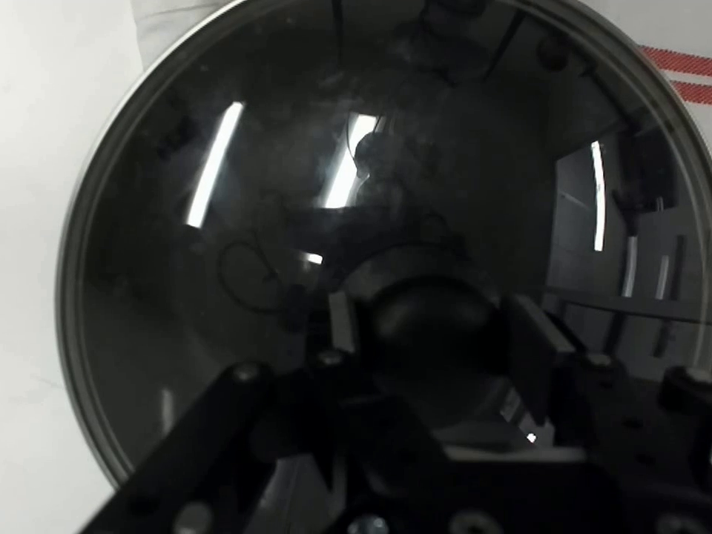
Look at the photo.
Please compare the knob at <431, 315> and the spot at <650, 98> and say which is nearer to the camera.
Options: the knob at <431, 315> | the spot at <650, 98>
the knob at <431, 315>
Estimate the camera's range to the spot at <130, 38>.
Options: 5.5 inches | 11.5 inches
11.5 inches
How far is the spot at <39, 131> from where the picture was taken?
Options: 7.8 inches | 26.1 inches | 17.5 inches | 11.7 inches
11.7 inches
